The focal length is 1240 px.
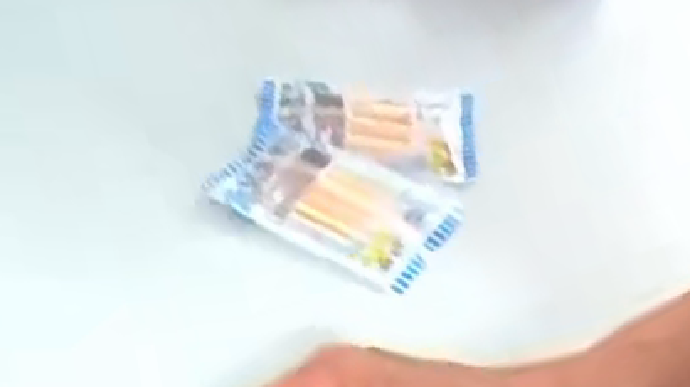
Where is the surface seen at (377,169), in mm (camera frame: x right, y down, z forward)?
(15, -11, 567)

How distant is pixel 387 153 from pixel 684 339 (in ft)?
0.718

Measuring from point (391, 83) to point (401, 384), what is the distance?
2.707 ft

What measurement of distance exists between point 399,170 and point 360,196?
0.029 meters

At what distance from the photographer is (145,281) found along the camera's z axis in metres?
1.028

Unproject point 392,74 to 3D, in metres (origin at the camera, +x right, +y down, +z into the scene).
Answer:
(0.046, -0.115, 1.189)

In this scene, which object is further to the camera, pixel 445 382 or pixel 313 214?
pixel 313 214

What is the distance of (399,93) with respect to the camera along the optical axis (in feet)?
3.952

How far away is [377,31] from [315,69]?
0.068m

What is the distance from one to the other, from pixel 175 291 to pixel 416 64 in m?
0.324

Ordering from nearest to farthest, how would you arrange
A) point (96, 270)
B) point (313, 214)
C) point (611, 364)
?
1. point (611, 364)
2. point (313, 214)
3. point (96, 270)

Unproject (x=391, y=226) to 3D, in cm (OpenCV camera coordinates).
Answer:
(2.0, 1.4, 53.8)

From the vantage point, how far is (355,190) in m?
0.552

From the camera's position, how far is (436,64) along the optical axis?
1.195 m

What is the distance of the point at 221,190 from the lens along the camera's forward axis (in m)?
0.534

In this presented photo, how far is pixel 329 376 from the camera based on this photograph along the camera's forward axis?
1.282 ft

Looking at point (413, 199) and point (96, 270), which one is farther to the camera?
point (96, 270)

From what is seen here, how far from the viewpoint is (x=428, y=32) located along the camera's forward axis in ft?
3.788

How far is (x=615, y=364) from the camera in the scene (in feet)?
1.258

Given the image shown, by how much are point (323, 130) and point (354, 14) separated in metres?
0.548

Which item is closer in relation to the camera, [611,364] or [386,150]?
[611,364]

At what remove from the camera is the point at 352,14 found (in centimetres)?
111.2

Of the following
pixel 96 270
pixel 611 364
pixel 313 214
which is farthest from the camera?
pixel 96 270
